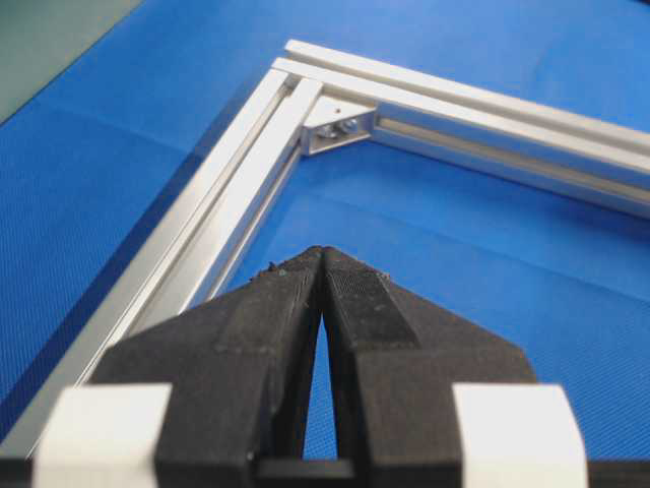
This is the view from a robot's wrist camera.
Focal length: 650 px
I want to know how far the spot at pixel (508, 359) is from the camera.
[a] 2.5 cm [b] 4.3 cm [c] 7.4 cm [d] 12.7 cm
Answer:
[c]
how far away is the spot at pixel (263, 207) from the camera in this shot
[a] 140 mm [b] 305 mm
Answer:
[b]
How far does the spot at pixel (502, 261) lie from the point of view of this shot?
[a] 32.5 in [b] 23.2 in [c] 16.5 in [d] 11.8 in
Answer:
[d]
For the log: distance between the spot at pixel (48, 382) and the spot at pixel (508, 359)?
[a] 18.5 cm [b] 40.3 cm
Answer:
[a]
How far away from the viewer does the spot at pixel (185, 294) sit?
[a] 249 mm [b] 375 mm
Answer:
[a]
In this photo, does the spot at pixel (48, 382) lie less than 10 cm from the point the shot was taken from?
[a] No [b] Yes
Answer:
[a]
